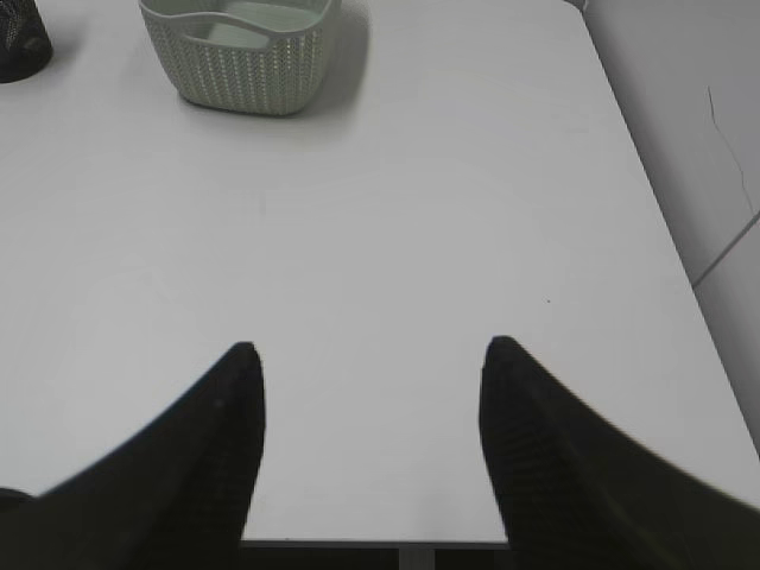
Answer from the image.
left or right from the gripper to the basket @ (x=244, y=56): left
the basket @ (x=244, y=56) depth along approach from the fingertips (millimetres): 373
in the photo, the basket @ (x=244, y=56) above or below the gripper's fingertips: above
